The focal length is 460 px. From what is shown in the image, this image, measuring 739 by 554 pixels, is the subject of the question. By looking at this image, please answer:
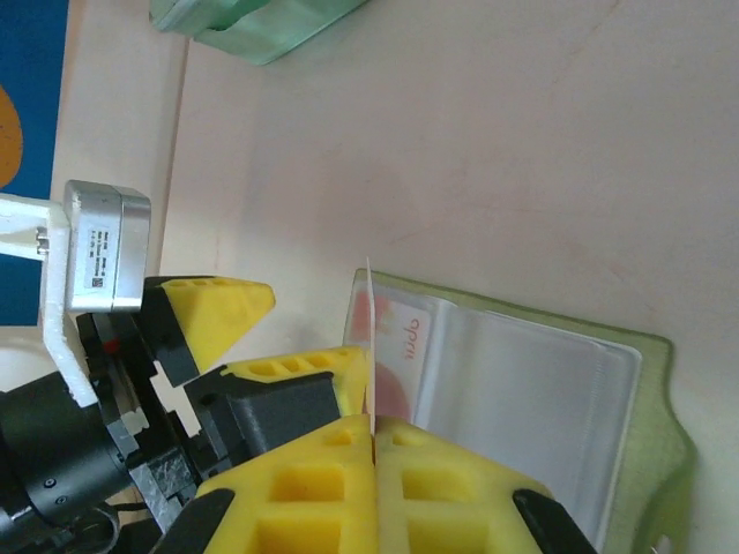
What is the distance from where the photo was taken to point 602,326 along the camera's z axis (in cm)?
15.8

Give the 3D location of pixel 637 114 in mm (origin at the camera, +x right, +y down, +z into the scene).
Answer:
(93, -56, 154)

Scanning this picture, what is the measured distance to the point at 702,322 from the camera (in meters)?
0.135

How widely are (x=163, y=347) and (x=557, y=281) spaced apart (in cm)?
20.3

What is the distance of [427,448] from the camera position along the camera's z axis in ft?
0.250

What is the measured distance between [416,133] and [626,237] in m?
0.122

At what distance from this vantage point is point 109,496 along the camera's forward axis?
17.9 cm

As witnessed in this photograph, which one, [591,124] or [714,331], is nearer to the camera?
[714,331]

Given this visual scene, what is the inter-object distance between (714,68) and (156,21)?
0.344 m

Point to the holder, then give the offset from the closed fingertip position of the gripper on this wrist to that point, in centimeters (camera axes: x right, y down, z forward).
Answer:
(520,394), offset (5.8, 1.2, 8.2)

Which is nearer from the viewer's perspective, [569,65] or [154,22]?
[569,65]

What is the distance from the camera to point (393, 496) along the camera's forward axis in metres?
0.062

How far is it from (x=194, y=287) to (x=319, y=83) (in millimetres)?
169

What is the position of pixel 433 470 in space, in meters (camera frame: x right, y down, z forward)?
(0.011, 0.031, 0.072)

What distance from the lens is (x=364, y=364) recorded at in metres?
0.193

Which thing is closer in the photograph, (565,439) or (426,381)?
(565,439)

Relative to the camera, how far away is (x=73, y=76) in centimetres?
55.2

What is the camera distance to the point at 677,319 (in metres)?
0.141
